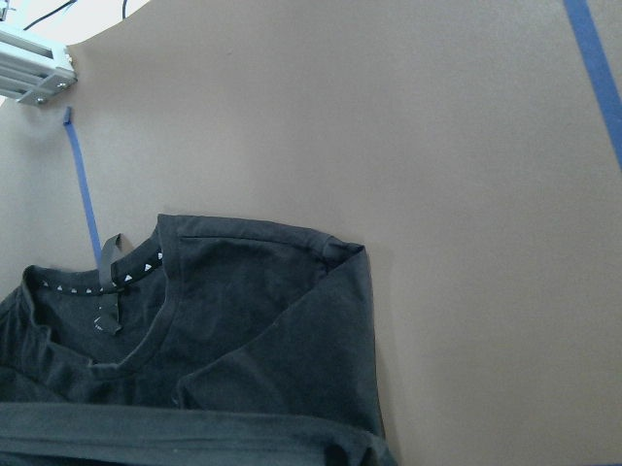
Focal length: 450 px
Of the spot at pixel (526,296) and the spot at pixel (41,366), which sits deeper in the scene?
the spot at pixel (41,366)
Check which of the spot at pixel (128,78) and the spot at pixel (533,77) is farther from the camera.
the spot at pixel (128,78)
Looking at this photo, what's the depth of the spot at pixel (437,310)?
27.5 cm
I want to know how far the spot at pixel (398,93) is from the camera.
28.4 cm
